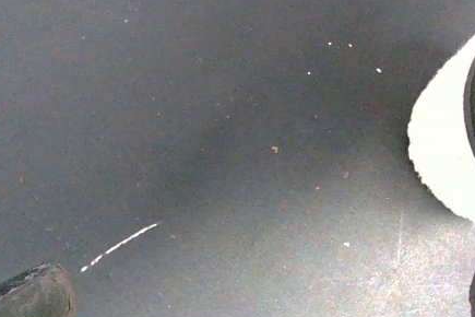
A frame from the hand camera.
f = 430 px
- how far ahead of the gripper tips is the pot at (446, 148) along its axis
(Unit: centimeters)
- 10.3 cm
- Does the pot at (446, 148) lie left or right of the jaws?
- right
